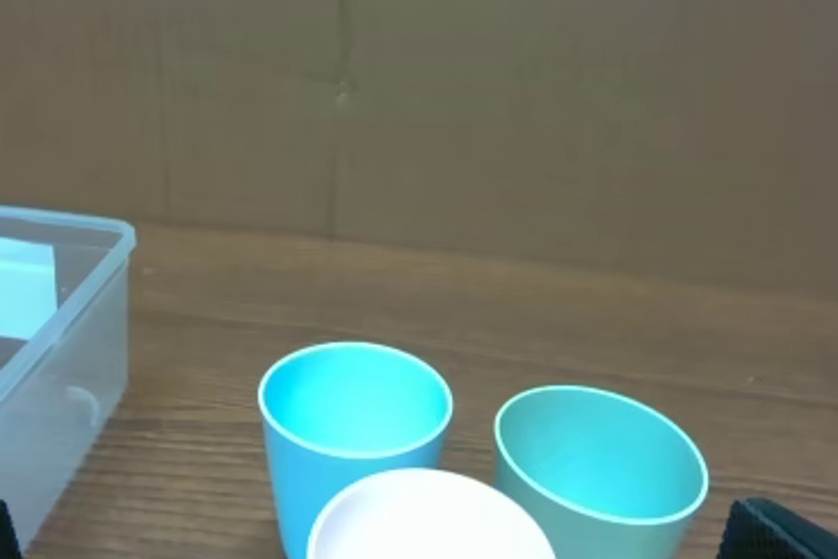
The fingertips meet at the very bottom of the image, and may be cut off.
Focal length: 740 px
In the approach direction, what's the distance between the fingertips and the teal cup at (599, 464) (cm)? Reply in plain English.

Ignoring sideways offset, the teal cup at (599, 464) is ahead of the fingertips along the gripper's pointing direction by 18.1 cm.

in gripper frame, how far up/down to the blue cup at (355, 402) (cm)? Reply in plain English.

The up/down offset of the blue cup at (355, 402) from the tool axis, in the tool frame, is 12.2 cm down.

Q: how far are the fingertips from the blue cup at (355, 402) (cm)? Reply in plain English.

Distance from the claw tips to the blue cup at (355, 402) is estimated at 24.1 cm.

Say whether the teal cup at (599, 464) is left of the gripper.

no

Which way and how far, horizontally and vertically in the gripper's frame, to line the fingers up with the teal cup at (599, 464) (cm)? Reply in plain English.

The alignment correction needed for the teal cup at (599, 464) in the gripper frame is 10.2 cm to the right and 13.4 cm down.

